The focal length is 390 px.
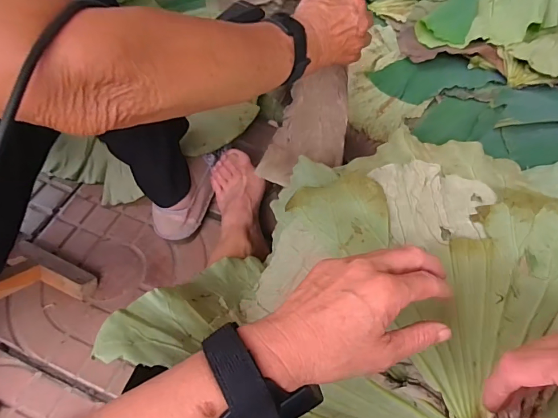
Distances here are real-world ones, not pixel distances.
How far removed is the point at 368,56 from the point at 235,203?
41.9 cm

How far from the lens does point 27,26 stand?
0.774 feet

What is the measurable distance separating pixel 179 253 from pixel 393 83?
492 mm

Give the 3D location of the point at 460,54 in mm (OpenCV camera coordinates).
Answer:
(311, -263, 654)

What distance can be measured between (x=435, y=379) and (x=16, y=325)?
2.044 feet

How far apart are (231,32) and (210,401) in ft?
0.848

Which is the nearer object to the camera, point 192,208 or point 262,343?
point 262,343

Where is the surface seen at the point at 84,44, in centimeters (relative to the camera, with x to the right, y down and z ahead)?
(-10.6, -9.1, 24.7)

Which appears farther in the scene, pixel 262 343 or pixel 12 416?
pixel 12 416

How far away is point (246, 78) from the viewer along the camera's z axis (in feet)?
1.105

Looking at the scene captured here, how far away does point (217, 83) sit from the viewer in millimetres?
316

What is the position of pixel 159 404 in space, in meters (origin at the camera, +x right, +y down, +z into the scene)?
(-0.062, 0.104, 0.211)

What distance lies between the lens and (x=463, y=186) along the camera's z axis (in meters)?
0.429

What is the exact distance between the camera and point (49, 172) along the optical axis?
779 millimetres

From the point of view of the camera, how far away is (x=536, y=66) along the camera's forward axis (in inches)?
22.06

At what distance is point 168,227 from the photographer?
64.7 cm

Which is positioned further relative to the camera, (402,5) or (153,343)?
(402,5)

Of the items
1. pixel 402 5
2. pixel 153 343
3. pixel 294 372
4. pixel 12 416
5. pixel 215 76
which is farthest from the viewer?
pixel 402 5

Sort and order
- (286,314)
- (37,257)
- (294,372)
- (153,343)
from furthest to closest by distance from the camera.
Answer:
(37,257) > (153,343) > (286,314) > (294,372)

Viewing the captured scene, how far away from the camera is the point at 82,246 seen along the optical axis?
2.282 feet

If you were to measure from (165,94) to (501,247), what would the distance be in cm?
33.2

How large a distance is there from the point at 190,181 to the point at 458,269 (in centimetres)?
43.9

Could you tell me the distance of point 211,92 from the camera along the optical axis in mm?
316
